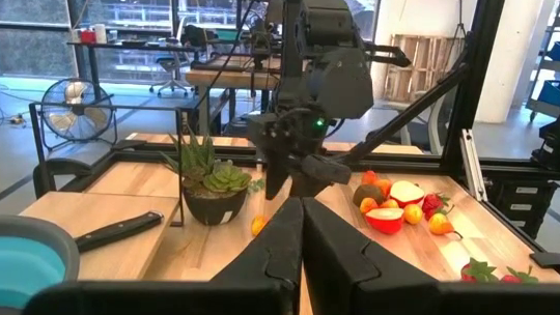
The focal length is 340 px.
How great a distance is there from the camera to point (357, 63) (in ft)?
1.190

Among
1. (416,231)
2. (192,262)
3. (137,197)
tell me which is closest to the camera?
(192,262)

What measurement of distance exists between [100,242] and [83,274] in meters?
0.046

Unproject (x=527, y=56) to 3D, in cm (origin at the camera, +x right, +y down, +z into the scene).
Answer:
(274.2, -112.2, 371.6)

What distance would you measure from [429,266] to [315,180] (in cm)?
19.5

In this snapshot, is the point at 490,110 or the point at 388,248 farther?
the point at 490,110

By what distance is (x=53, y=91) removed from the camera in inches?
108.31

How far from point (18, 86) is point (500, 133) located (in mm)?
5458

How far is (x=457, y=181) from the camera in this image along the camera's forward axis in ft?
2.333

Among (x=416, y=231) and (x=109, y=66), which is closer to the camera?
(x=416, y=231)

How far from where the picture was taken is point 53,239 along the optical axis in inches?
10.51

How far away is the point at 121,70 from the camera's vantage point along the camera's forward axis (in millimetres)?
3733

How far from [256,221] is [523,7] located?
429.3 centimetres

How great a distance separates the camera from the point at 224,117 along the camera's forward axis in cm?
293.9

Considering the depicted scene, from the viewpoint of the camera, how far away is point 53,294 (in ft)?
0.110

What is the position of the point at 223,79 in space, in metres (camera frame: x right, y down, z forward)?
(-0.319, -0.441, 1.881)

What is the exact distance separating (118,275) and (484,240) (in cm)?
50.9

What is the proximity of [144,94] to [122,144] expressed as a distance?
3272 mm

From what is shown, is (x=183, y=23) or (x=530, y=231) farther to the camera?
(x=183, y=23)

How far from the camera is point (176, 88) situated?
3.738 meters

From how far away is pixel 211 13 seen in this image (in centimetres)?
376.5

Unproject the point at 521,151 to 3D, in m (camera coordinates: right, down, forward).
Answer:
(2.264, -0.054, 3.160)

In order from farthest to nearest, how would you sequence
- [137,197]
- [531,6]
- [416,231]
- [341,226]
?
1. [531,6]
2. [416,231]
3. [137,197]
4. [341,226]
